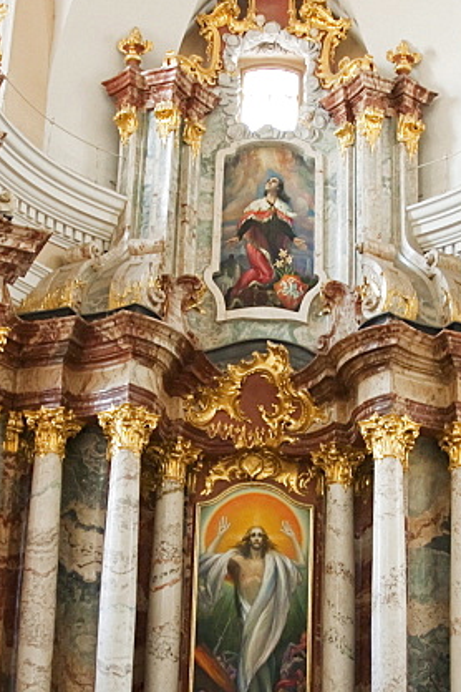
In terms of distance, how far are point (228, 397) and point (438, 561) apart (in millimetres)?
3540

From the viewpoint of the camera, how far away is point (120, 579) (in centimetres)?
1606

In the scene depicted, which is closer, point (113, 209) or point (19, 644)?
point (19, 644)

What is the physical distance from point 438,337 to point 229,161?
15.3 ft

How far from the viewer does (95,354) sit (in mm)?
17237

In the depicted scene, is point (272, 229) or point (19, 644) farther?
point (272, 229)

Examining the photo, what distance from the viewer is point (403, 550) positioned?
1617 centimetres

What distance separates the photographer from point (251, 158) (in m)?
20.0

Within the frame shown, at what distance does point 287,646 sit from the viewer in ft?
55.8

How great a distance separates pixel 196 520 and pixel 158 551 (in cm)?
81

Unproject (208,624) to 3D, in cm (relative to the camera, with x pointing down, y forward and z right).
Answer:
(345, 1711, -28)

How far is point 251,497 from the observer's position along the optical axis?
17.8 m

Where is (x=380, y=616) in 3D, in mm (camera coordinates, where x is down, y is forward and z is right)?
(3100, 15807, 1723)

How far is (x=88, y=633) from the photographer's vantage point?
16343mm

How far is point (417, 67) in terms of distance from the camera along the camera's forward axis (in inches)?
791

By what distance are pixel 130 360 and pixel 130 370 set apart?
0.40 ft

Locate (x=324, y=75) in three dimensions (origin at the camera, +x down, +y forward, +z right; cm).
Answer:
(-380, 2031, 134)

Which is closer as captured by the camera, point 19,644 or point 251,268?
point 19,644

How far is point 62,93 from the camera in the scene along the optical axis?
64.8ft

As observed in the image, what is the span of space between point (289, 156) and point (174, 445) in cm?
482

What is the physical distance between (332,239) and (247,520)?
4185mm
